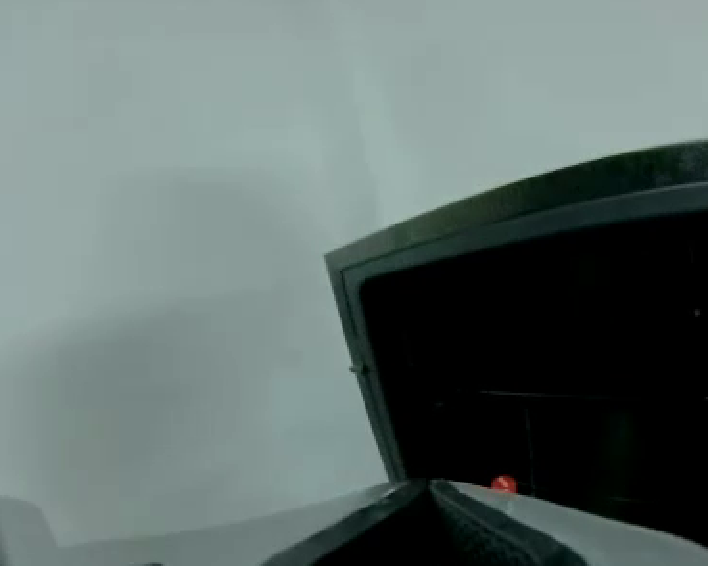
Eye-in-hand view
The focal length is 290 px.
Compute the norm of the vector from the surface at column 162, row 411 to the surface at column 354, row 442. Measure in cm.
They're about 40 cm apart.
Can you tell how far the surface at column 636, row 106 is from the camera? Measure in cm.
28 cm or so.
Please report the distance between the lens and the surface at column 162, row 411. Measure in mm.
It's 423 mm away.
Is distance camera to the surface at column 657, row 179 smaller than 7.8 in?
Yes.
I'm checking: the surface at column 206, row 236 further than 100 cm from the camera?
No.
